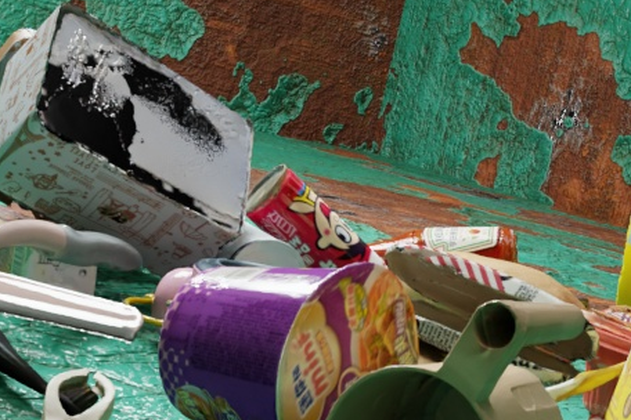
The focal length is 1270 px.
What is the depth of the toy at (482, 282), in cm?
108.3
